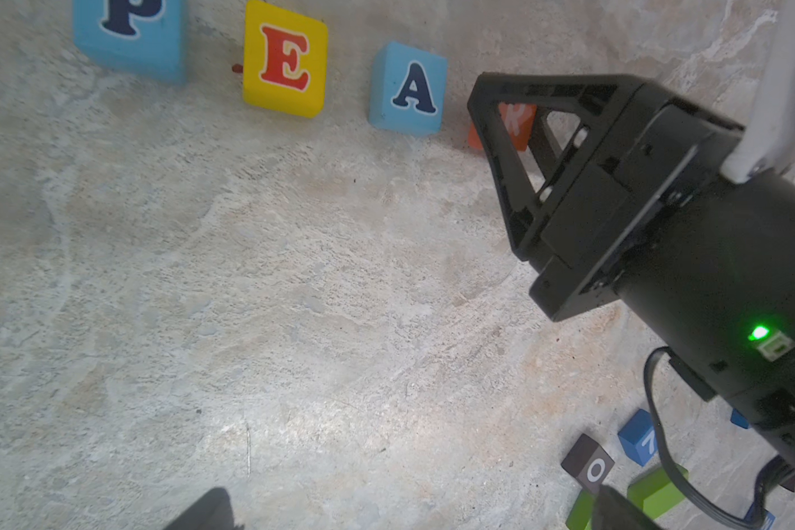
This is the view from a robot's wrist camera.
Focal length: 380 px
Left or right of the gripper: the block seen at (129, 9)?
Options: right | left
left

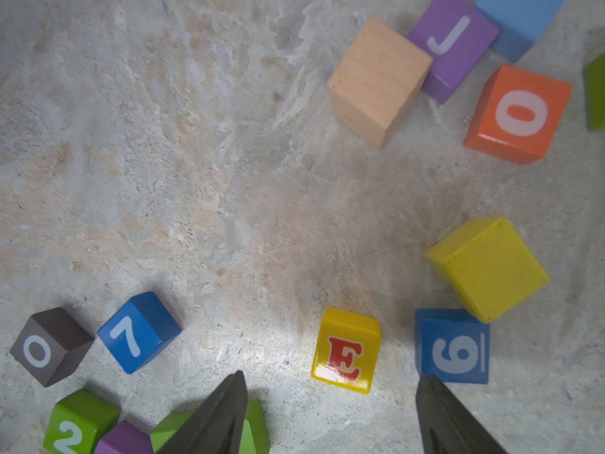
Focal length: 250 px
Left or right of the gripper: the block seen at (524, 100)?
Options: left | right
right

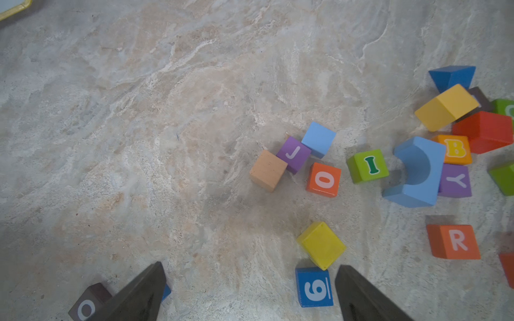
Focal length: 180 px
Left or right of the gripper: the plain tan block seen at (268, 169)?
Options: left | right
right

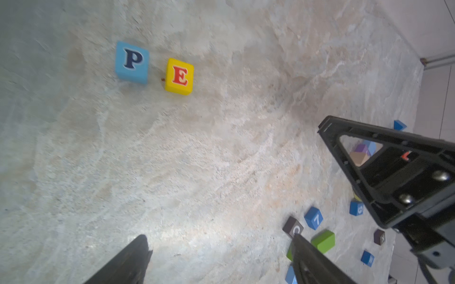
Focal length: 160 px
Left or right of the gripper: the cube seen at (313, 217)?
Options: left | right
right

